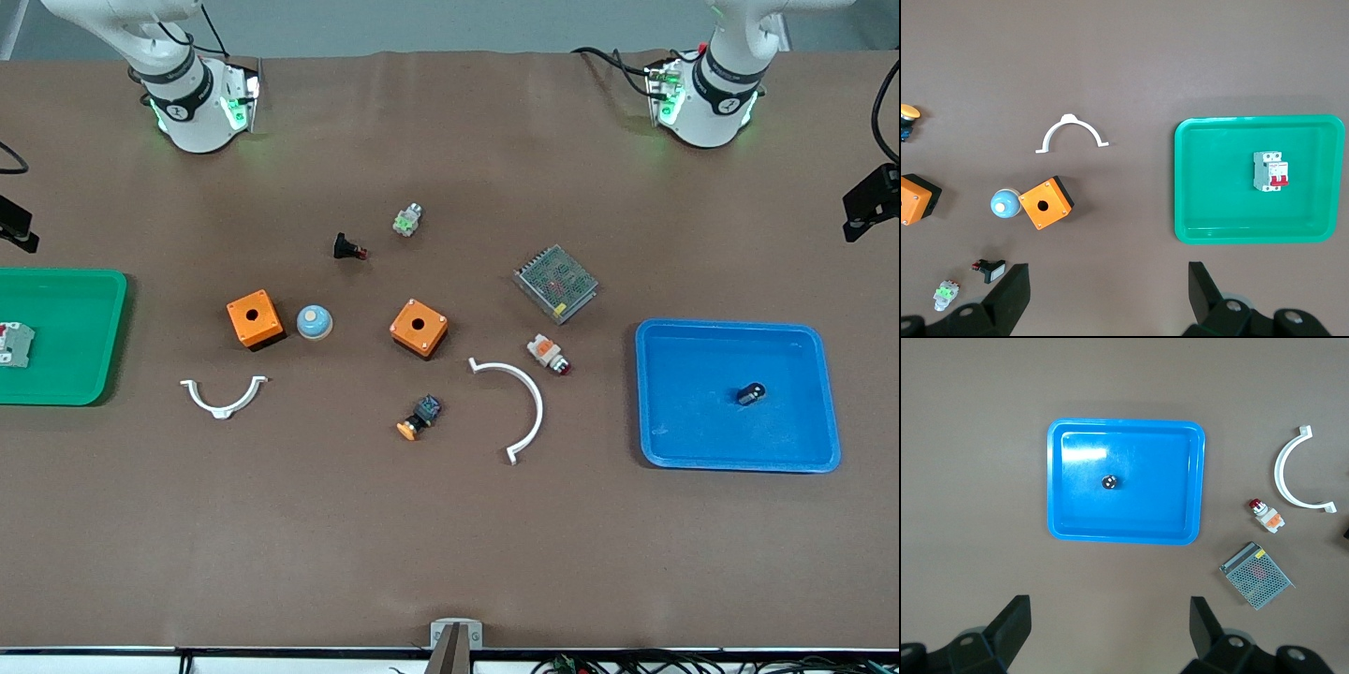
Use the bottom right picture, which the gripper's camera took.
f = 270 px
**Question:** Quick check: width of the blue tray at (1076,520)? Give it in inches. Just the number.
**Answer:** 13.2

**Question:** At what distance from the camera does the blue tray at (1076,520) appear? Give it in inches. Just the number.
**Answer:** 24.6

